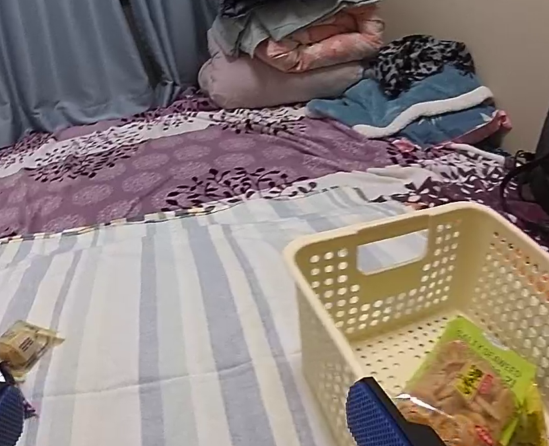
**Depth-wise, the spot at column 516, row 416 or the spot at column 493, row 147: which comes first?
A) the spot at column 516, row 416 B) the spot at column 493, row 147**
A) the spot at column 516, row 416

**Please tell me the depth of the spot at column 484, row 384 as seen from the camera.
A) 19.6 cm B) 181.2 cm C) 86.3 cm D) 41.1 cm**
A) 19.6 cm

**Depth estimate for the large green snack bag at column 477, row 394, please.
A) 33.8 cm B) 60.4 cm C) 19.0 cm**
C) 19.0 cm

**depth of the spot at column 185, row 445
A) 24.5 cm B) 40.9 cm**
A) 24.5 cm

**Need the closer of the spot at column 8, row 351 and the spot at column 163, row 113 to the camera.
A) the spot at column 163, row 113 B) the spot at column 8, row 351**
B) the spot at column 8, row 351

